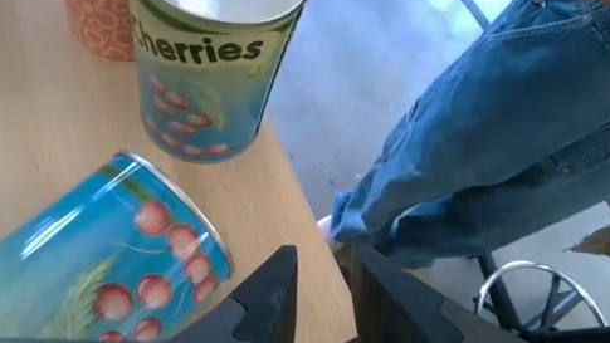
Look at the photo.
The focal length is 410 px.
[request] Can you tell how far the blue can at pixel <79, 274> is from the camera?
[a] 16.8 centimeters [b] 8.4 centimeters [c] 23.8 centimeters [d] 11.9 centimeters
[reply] [d]
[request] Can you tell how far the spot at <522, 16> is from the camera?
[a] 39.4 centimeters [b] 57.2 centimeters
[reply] [b]
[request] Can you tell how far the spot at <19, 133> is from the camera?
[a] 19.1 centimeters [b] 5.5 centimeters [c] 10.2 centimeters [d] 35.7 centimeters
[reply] [a]
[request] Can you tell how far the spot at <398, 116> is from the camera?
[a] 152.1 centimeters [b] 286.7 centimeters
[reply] [a]
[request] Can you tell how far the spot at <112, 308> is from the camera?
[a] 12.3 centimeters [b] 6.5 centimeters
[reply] [a]
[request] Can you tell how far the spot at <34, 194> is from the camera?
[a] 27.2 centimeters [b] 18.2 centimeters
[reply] [b]
